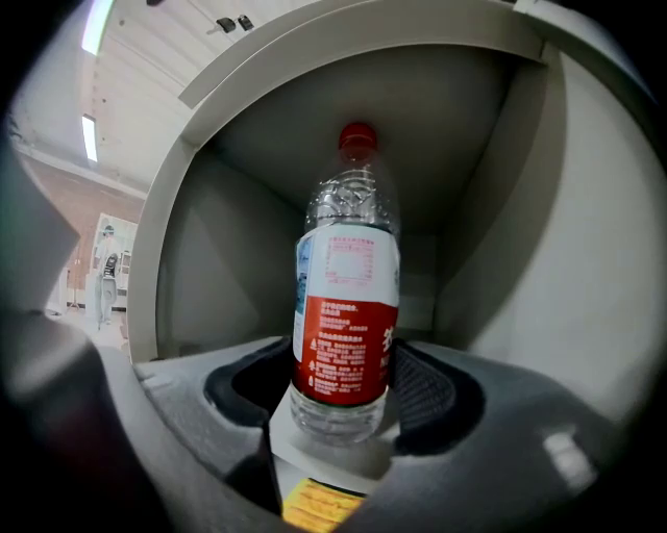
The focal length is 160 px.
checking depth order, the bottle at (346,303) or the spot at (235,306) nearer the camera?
The bottle at (346,303) sits closer.
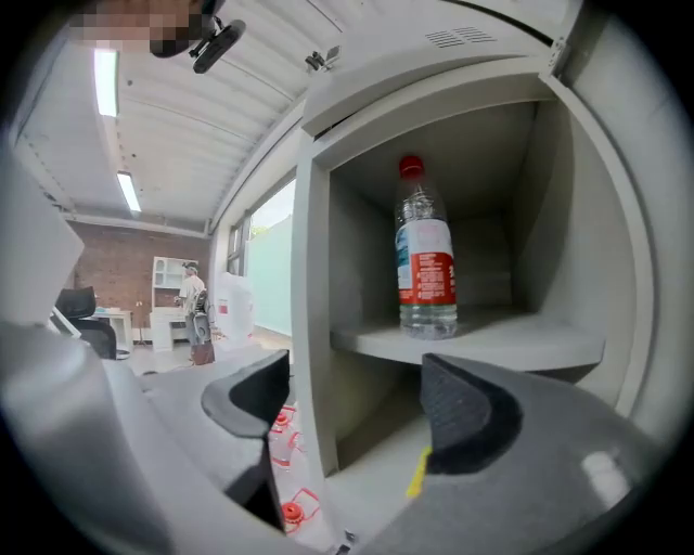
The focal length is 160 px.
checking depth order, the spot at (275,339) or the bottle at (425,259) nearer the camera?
The bottle at (425,259) sits closer.
